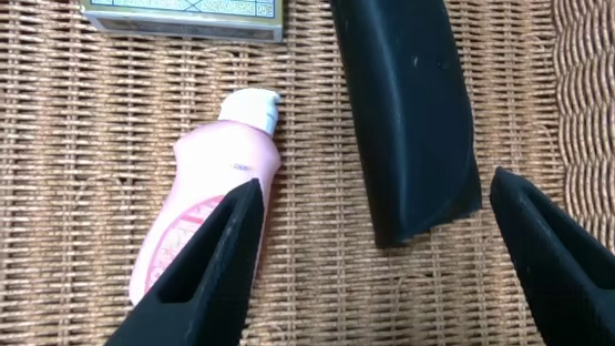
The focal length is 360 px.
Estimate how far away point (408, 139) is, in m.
0.179
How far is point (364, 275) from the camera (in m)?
0.211
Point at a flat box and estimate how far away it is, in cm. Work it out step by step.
Pixel: (182, 17)
Edges: (89, 21), (283, 21)
Size in the image = 283 − 89 = 194 px
Actual size ≈ 9.9 cm
Depth = focal length × actual size / size in the image = 360 × 9.9 / 194 = 18.4 cm
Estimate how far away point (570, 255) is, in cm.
8.3
